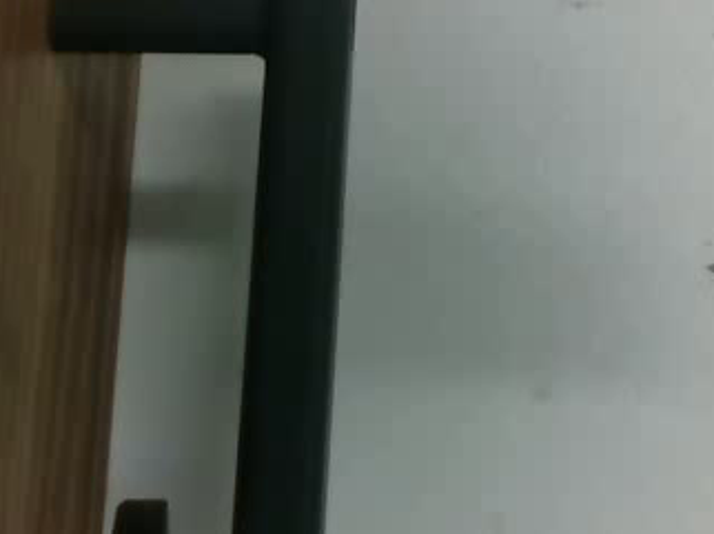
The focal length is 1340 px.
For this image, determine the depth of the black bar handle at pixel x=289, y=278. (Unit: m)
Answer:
about 0.239 m
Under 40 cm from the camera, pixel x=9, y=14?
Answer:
yep
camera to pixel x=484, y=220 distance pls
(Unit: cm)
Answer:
about 30.4 cm
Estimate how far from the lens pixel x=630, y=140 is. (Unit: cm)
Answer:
about 30.4 cm
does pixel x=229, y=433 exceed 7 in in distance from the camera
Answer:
yep
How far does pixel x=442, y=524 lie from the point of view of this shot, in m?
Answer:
about 0.291 m
